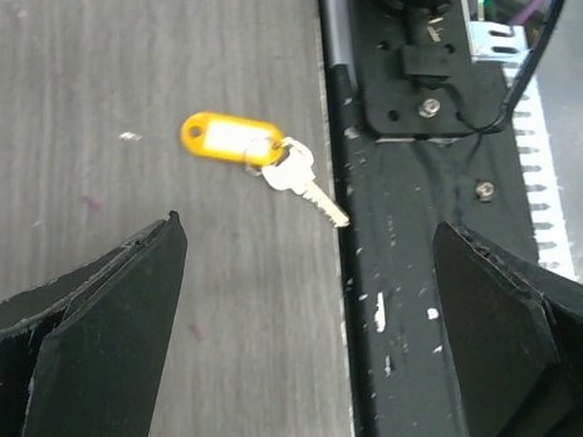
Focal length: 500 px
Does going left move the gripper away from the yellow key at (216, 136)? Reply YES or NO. NO
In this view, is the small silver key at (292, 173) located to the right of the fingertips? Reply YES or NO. NO
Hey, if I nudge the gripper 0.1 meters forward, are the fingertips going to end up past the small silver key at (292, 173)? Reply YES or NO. YES
